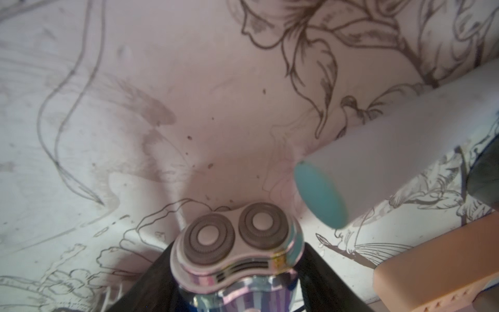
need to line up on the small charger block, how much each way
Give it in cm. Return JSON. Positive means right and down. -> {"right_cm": 14.4, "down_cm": 5.1}
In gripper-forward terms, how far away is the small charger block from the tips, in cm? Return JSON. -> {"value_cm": 1.5}
